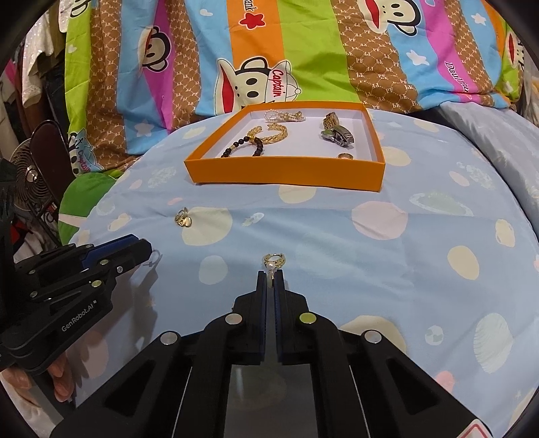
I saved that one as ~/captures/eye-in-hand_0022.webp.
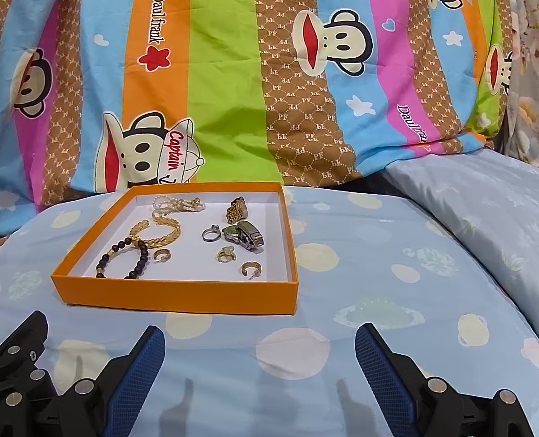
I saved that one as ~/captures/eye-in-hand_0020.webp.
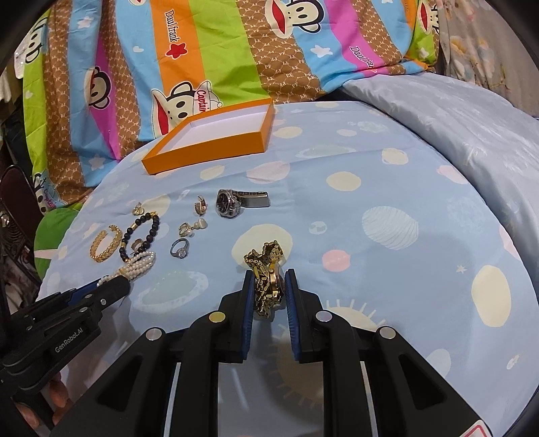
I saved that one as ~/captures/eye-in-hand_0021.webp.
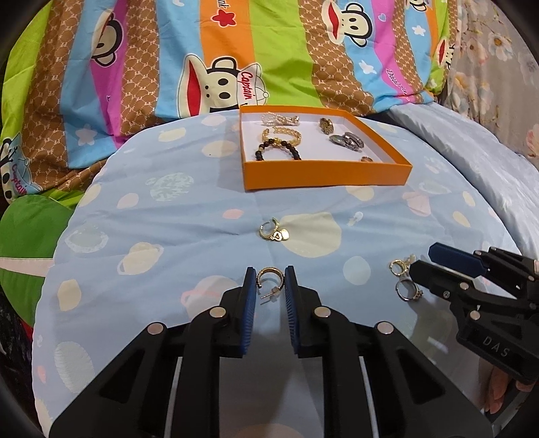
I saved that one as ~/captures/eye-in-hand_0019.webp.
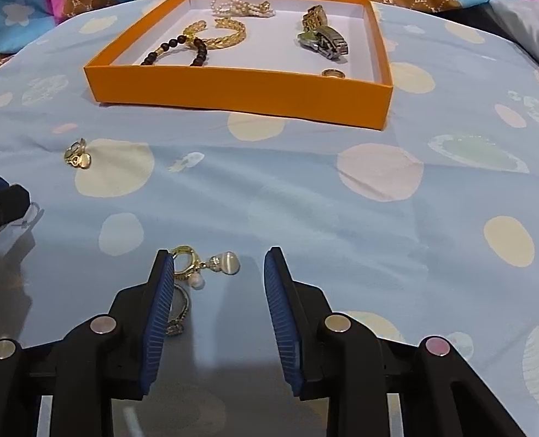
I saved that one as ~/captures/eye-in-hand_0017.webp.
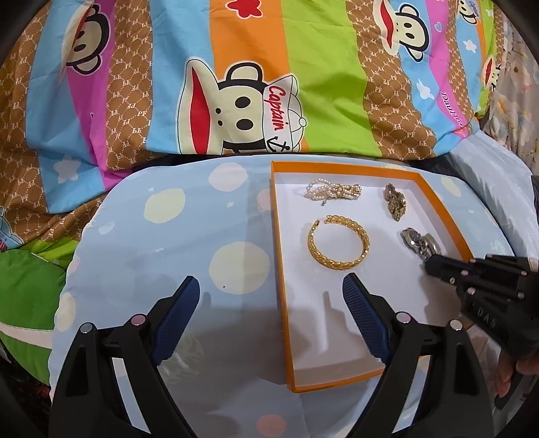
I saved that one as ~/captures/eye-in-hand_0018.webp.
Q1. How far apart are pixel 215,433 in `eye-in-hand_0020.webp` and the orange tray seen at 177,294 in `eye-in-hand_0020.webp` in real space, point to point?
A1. Roughly 10.1 cm.

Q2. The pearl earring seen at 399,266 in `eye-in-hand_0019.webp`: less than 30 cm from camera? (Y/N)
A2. Y.

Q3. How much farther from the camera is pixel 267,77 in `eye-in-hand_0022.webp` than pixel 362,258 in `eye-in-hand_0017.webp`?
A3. 27.0 cm.

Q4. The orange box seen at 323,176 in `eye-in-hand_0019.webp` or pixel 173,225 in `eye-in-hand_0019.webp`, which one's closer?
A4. Pixel 173,225 in `eye-in-hand_0019.webp`.

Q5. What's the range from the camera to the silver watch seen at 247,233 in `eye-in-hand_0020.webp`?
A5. Roughly 27.2 cm.

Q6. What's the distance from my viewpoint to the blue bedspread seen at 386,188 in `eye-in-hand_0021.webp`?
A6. Roughly 17.9 cm.

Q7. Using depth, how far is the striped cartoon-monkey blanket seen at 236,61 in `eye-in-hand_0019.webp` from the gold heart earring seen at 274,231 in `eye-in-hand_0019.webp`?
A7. Roughly 45.6 cm.

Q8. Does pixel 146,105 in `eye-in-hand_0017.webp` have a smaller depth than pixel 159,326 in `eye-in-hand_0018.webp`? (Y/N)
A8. N.

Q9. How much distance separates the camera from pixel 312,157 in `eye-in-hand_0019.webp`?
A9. Roughly 26.2 cm.

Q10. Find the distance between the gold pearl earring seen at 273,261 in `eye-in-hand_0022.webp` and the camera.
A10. Roughly 14.6 cm.

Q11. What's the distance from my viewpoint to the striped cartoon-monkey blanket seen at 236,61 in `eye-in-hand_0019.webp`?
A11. Roughly 38.9 cm.

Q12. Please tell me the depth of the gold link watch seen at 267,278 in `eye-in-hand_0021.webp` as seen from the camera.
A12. Roughly 11.8 cm.

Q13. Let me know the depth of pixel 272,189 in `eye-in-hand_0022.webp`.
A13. Roughly 20.1 cm.

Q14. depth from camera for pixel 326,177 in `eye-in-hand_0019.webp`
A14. Roughly 20.7 cm.

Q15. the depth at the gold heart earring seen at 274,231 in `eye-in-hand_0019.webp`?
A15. Roughly 17.0 cm.

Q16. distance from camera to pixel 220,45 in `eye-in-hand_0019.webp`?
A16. Roughly 35.5 cm.

